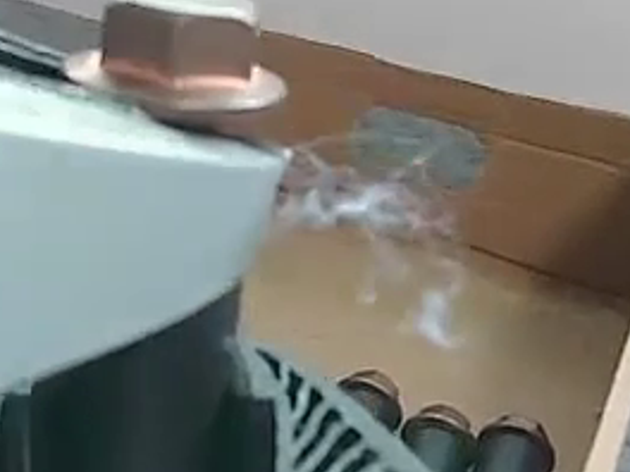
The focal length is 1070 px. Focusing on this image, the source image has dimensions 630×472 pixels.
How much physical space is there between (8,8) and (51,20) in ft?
0.095

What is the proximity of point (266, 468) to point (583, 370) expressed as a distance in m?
0.249

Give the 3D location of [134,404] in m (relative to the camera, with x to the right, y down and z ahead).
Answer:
(-0.018, 0.016, 0.106)

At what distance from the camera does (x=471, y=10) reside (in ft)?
1.511

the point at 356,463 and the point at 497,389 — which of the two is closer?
the point at 356,463

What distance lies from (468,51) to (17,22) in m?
0.229

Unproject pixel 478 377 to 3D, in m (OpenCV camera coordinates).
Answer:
(0.050, 0.043, 0.335)

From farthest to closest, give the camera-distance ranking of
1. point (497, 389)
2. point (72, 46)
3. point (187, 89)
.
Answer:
point (72, 46)
point (497, 389)
point (187, 89)

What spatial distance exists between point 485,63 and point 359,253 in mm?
134

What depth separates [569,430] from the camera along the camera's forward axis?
32.1 centimetres

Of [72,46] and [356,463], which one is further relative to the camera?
[72,46]

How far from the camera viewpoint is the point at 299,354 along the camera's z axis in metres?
0.339

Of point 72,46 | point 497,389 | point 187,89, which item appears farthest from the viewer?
point 72,46

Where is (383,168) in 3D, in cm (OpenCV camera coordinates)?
(2.5, -2.5, 39.7)

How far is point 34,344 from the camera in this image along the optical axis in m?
0.077

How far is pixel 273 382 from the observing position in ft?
0.373

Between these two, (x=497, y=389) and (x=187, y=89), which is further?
(x=497, y=389)

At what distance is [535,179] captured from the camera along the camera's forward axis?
1.215 ft

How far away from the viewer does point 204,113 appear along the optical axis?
0.095 meters

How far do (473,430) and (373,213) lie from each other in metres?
0.112

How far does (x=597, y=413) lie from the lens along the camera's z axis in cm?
32.8

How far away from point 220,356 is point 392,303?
25.5 cm

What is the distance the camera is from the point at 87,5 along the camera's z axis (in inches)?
21.35
